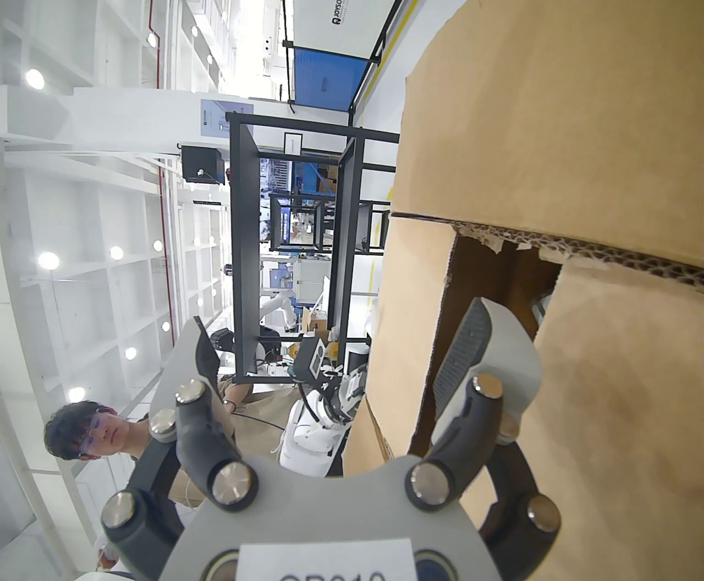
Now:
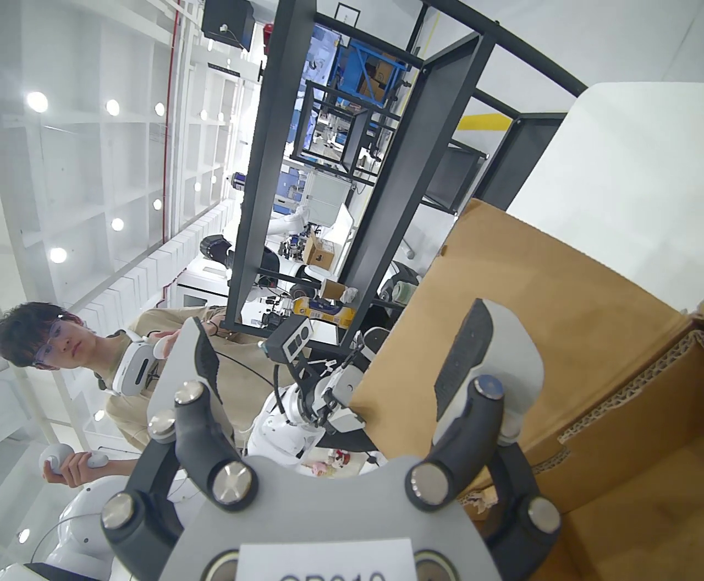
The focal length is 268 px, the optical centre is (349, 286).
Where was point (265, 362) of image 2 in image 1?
[279, 412]
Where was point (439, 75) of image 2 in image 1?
[348, 165]
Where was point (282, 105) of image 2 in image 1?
[248, 211]
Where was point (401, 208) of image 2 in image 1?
[345, 253]
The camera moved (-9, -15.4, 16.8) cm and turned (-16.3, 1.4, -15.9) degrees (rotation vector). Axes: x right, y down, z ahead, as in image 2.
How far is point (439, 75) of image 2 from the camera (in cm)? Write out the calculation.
In image 1: (348, 165)
Lens distortion: too large to triangulate
Depth ~ 60.3 cm
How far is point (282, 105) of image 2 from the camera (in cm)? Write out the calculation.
In image 1: (248, 211)
Lens distortion: too large to triangulate
Depth ~ 56.1 cm
